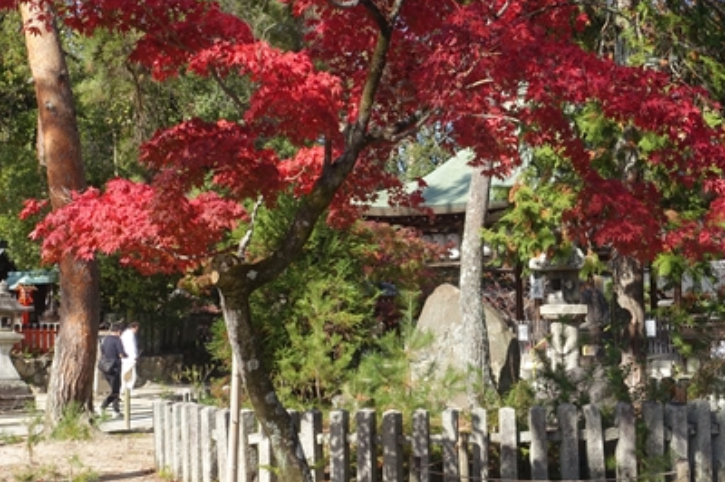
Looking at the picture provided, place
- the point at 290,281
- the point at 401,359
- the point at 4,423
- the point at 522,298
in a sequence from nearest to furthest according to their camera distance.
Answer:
the point at 401,359 < the point at 290,281 < the point at 4,423 < the point at 522,298

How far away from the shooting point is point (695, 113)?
743 cm

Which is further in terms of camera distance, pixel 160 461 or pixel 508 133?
pixel 160 461

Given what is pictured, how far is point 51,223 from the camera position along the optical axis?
27.2 ft

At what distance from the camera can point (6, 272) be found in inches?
1324

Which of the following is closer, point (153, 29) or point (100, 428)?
point (153, 29)

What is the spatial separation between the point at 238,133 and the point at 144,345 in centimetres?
2095

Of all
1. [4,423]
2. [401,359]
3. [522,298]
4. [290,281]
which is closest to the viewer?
[401,359]

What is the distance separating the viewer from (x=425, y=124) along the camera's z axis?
295 inches

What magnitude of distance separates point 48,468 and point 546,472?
16.4 ft

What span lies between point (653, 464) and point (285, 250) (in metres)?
4.42

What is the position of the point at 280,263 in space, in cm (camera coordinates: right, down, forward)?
(-53, 14, 684)

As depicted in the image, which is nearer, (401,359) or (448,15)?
(448,15)

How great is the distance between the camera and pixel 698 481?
9684 millimetres

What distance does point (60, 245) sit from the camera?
8.22m

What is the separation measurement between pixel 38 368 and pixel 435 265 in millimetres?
9777

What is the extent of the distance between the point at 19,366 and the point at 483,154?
1959cm

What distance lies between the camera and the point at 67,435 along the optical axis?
13.0m

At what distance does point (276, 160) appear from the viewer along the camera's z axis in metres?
8.09

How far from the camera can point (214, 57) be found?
7.34 m

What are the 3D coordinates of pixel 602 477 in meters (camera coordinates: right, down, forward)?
(2.10, 2.07, 9.23)

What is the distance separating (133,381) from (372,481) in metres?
14.6

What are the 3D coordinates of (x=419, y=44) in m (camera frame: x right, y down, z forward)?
(0.42, -1.43, 7.63)
